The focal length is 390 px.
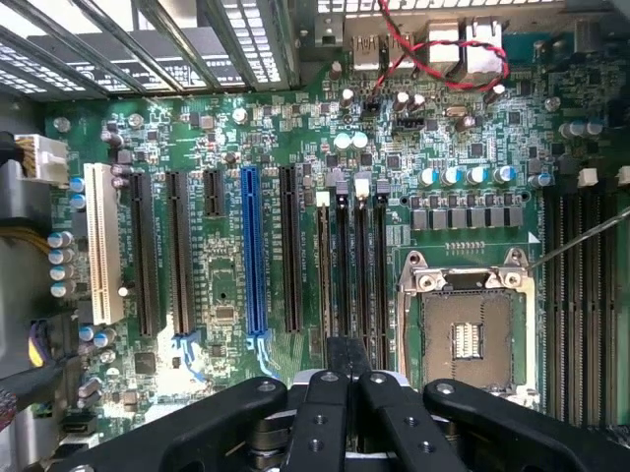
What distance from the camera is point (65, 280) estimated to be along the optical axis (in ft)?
0.707

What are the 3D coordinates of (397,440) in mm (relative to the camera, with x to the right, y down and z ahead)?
(17, 41, 78)

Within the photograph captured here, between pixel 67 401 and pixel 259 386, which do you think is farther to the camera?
pixel 67 401

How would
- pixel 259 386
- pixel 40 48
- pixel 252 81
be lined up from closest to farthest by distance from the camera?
1. pixel 259 386
2. pixel 40 48
3. pixel 252 81

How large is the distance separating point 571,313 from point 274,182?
0.180 metres

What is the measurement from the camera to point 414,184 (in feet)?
0.704

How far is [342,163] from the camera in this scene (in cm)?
21.5

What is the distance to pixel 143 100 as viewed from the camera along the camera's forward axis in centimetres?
21.5

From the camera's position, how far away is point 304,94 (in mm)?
214

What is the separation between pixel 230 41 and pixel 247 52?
1.2cm

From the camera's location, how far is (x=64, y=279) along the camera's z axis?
215 millimetres

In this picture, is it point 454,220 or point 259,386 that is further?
point 454,220

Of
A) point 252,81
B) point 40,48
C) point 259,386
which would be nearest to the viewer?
point 259,386

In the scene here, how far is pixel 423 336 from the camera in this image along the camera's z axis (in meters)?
0.217

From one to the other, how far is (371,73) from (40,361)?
21.7 centimetres

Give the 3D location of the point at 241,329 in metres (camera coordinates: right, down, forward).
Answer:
(-0.041, 0.051, 0.221)

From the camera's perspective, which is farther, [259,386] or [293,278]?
[293,278]

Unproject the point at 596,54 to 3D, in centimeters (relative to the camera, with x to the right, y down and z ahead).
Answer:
(15.5, -10.2, 21.0)

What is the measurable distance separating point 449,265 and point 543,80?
11.5 cm

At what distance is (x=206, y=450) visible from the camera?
85 mm

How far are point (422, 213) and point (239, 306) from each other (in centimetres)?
11.5

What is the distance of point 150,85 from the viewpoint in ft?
0.701

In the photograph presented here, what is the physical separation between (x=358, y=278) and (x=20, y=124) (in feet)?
0.666
